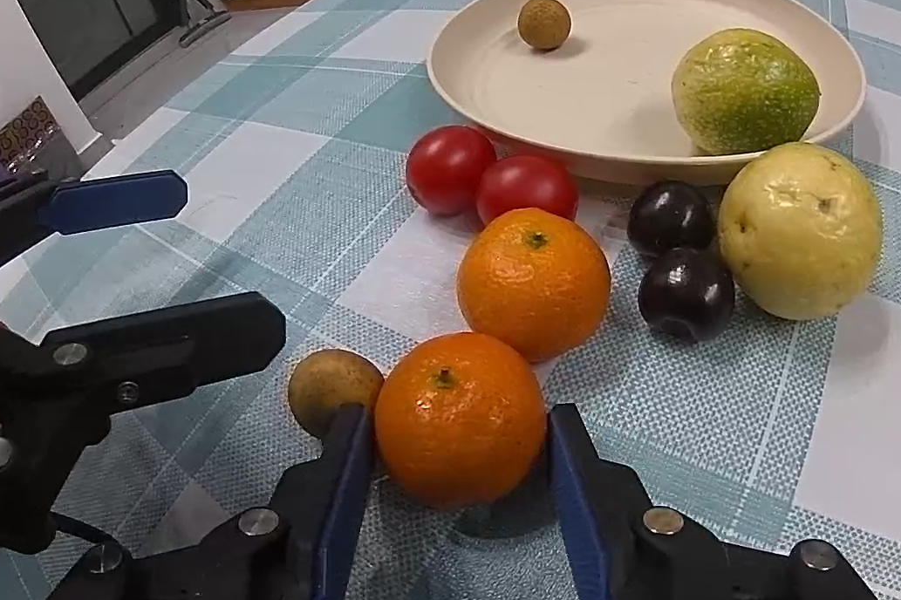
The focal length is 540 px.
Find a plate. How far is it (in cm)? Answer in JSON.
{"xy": [590, 103], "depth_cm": 21.4}
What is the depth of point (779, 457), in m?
0.113
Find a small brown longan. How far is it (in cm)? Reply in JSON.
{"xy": [546, 23], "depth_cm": 23.4}
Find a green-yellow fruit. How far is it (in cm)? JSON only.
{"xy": [798, 217], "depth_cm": 10.6}
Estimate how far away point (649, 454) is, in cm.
12.3
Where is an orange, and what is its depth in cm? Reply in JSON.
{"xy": [459, 410], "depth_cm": 10.7}
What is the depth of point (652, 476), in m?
0.119
